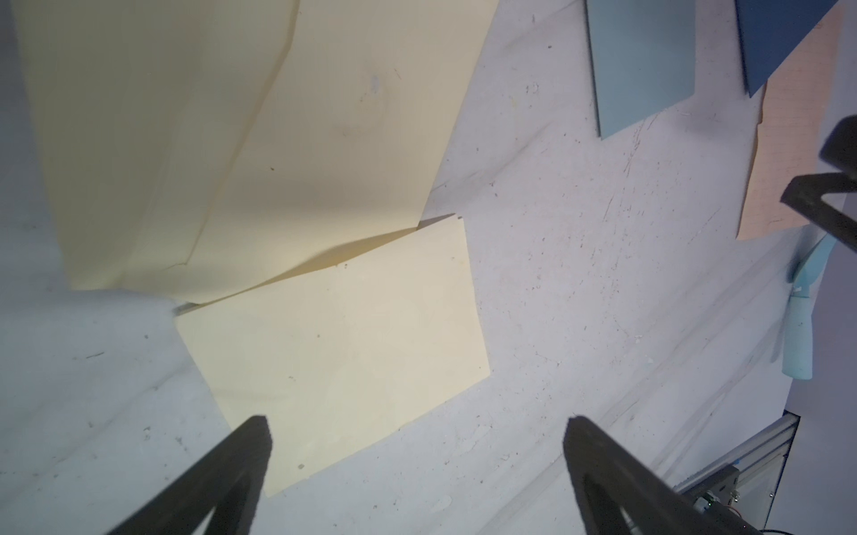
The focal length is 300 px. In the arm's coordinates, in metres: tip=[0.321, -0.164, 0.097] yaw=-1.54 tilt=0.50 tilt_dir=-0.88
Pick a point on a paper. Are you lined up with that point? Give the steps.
Paper: pixel (340, 350)
Spot straight below the gripper: (365, 337)
Error right in the picture ≈ -0.013 m
Error up in the picture ≈ -0.005 m
Picture right, in the arm's axes = (cos(yaw), sin(yaw)) = (cos(-1.54), sin(-1.54)) = (0.031, -1.000)
Picture up, in the arm's axes = (-sin(yaw), cos(yaw)) = (1.000, 0.031)
Move = error right × picture right + error up × picture up = -0.013 × (0.031, -1.000) + (-0.005) × (1.000, 0.031) = (-0.005, 0.013) m
Goal = tip + move = (0.321, -0.164) + (-0.005, 0.013) = (0.316, -0.151) m
Length of the move = √((-0.005)² + 0.013²) = 0.014 m
Lined up (within 0.02 m)? 0.014 < 0.02, so yes
